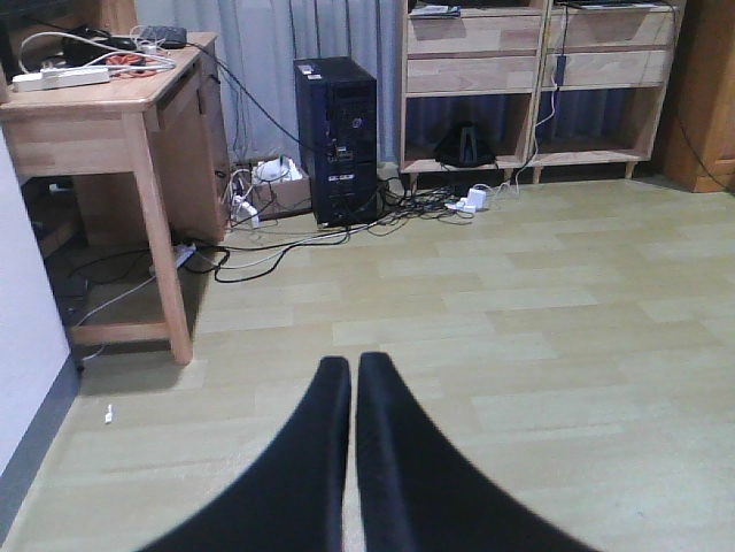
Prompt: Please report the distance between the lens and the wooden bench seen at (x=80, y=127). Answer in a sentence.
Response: The picture puts the wooden bench seen at (x=80, y=127) at a depth of 1.26 meters.

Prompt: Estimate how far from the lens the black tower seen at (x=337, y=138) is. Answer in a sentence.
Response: The distance between the lens and the black tower seen at (x=337, y=138) is 2.17 meters.

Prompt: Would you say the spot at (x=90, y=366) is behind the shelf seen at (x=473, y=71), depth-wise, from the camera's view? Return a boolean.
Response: false

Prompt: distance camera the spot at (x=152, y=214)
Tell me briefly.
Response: The depth of the spot at (x=152, y=214) is 1.37 meters.

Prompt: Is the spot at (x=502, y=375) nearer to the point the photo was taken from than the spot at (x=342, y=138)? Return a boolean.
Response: true

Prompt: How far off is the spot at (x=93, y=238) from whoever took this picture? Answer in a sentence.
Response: The range from the camera to the spot at (x=93, y=238) is 2.20 meters.

